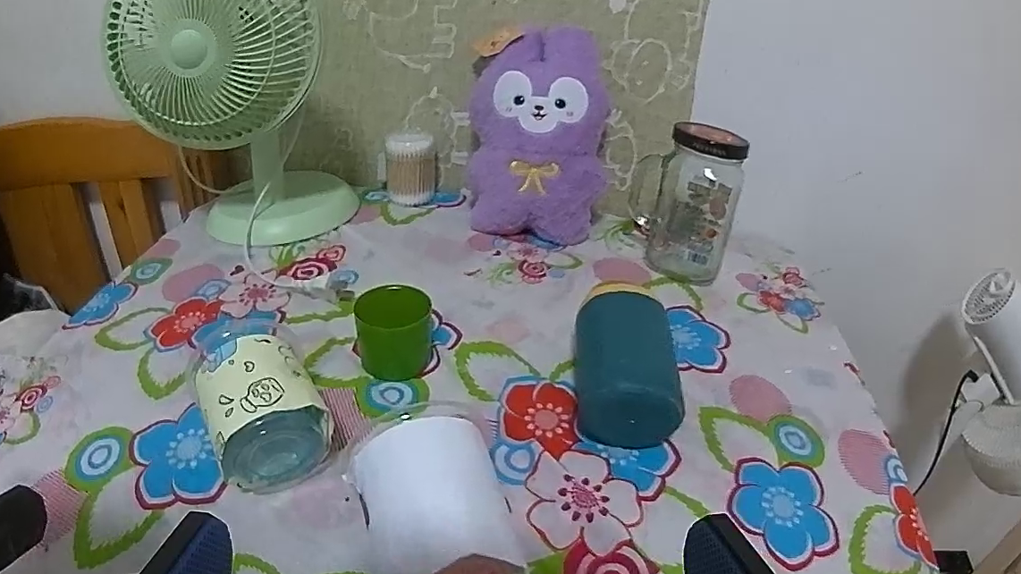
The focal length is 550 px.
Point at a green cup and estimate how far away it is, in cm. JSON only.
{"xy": [393, 351], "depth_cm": 35.8}
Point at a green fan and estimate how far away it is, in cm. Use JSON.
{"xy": [215, 21], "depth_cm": 35.0}
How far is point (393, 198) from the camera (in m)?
0.610
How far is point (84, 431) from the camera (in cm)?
32.1
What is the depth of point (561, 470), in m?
0.313
